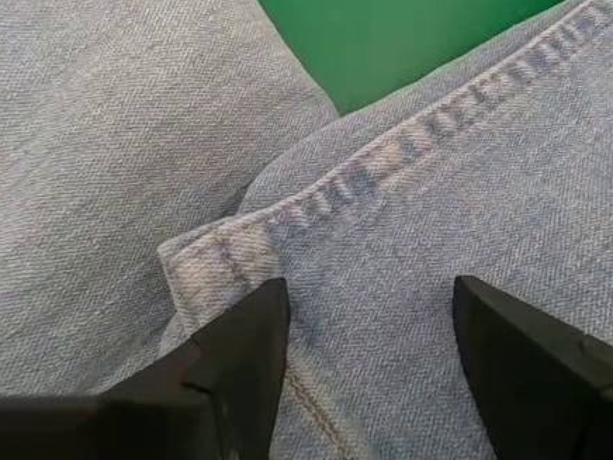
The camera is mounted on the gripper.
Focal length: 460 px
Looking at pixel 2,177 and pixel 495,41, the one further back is pixel 495,41.
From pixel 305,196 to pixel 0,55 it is 82 mm.
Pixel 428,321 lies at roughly 110 mm from the camera.
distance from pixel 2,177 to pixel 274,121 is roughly 67 mm
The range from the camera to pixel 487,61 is 129 mm.
